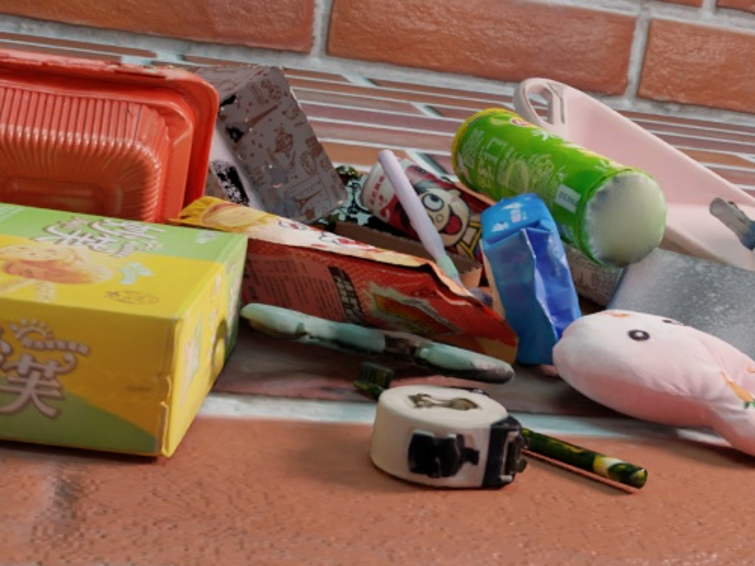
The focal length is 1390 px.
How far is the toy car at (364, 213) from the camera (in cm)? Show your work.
Opposite edges: (338, 177), (455, 191)
Actual size across the line of sight ≈ 10.0 cm
Size in the image = √((455 − 338)² + (191 − 177)²) = 118 px
Distance from the camera = focal length × actual size / size in the image = 1390 × 10.0 / 118 = 117.8 cm
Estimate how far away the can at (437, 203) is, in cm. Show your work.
Opposite edges: (361, 182), (483, 266)
Actual size across the line of sight ≈ 11.8 cm
Size in the image = √((483 − 361)² + (266 − 182)²) = 148 px
Distance from the camera = focal length × actual size / size in the image = 1390 × 11.8 / 148 = 110.8 cm
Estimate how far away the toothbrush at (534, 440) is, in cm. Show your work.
Opposite edges: (356, 375), (647, 481)
Actual size across the line of sight ≈ 16.1 cm
Size in the image = √((647 − 356)² + (481 − 375)²) = 310 px
Distance from the camera = focal length × actual size / size in the image = 1390 × 16.1 / 310 = 72.2 cm
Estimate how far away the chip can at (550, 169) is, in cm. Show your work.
Opposite edges: (453, 140), (664, 237)
Actual size across the line of sight ≈ 17.1 cm
Size in the image = √((664 − 453)² + (237 − 140)²) = 232 px
Distance from the camera = focal length × actual size / size in the image = 1390 × 17.1 / 232 = 102.5 cm
